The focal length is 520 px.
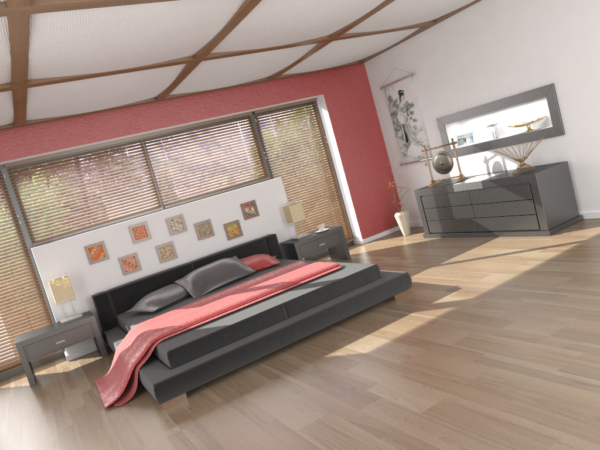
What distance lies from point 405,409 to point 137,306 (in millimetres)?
3245

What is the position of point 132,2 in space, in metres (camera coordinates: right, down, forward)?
(-0.91, -1.21, 2.83)

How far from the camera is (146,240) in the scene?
5.70m

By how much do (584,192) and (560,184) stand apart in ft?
0.96

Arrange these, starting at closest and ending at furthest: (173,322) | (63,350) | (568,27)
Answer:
(173,322) → (568,27) → (63,350)

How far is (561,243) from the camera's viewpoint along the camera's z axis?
4.54m

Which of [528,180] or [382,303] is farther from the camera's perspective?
[528,180]

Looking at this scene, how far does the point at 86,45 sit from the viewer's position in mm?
3223

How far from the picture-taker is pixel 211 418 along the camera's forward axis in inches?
118

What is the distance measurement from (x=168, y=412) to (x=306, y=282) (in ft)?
5.20

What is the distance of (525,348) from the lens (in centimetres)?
278

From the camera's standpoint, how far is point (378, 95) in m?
7.24

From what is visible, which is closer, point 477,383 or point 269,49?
point 477,383

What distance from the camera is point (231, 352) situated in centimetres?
354

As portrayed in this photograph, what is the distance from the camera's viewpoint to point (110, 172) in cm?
586

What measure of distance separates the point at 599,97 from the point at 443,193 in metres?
1.83

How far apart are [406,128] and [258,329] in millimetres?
4109

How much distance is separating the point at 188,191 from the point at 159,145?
0.64 metres

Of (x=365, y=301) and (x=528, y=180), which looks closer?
(x=365, y=301)

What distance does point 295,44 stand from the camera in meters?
4.84

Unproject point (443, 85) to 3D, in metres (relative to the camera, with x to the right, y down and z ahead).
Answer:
(1.71, -1.66, 6.20)

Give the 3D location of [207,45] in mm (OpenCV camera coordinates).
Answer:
(-725, -1407, 4083)

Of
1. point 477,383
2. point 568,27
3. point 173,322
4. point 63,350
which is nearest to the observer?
point 477,383
